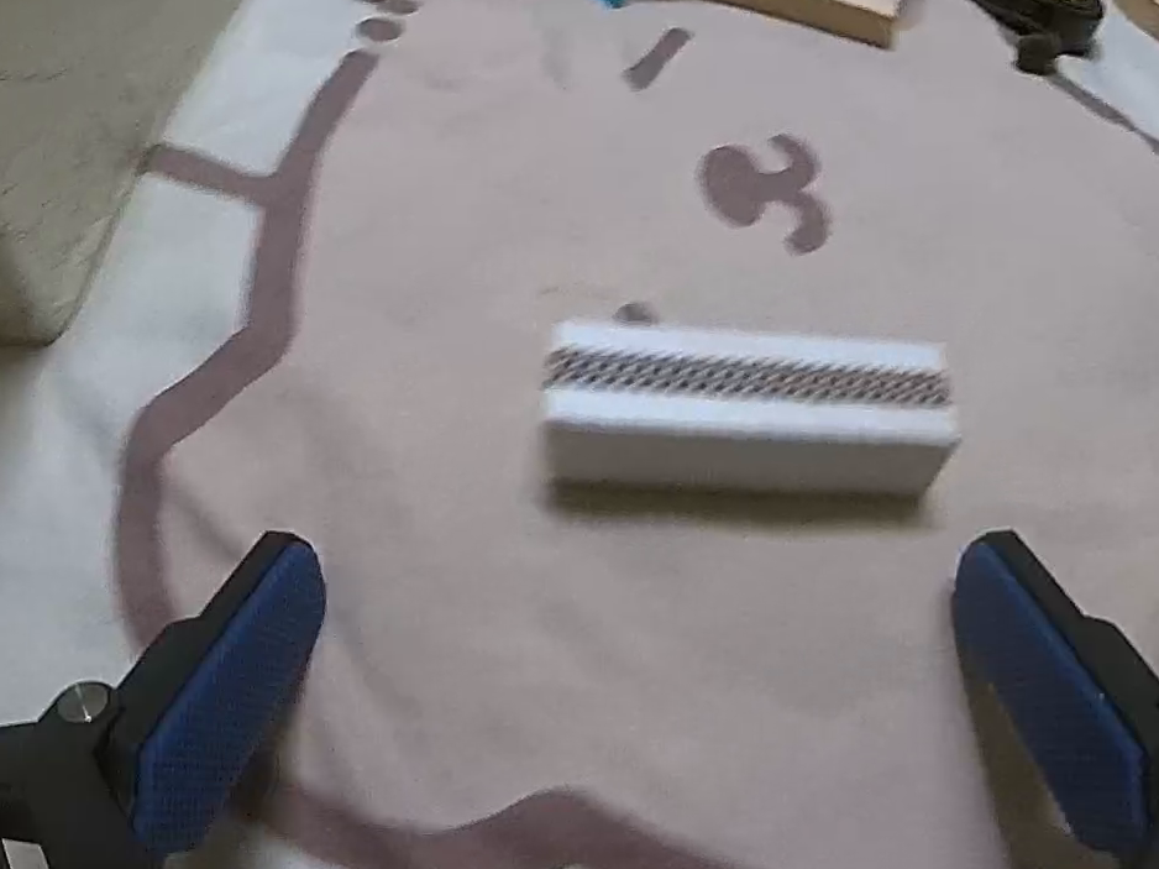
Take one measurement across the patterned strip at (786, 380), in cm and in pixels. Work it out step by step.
True size ≈ 6.5 cm
Endpoints: (547, 367), (949, 389)
Apparent size = √((949 − 547)² + (389 − 367)²) = 403 px
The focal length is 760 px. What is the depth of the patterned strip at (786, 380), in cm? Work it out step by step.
Distance from the camera = focal length × true size ÷ apparent size = 760 × 6.5 ÷ 403 = 12.3 cm
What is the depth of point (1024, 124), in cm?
19.3
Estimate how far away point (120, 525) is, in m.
0.11
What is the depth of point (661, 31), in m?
0.21
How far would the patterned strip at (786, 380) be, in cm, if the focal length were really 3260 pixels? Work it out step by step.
Distance from the camera = focal length × true size ÷ apparent size = 3260 × 6.5 ÷ 403 = 52.6 cm
